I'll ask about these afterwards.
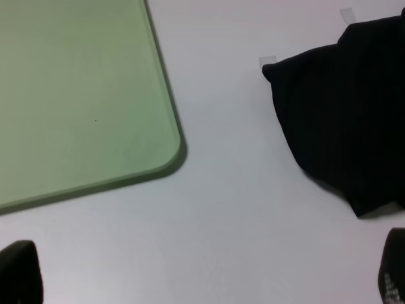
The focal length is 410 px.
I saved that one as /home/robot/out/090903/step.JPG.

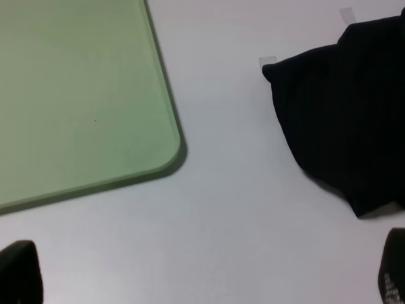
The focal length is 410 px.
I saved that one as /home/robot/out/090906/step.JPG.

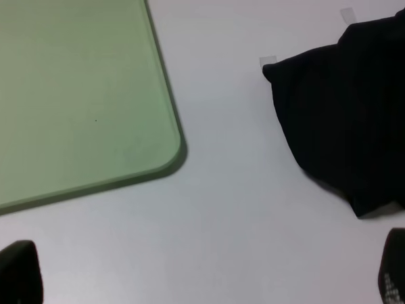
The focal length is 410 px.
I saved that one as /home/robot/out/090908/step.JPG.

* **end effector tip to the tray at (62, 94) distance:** 0.364 metres
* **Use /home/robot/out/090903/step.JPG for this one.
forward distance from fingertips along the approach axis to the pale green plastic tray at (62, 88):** 0.341 metres
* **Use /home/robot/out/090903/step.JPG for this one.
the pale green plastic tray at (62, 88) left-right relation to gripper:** left
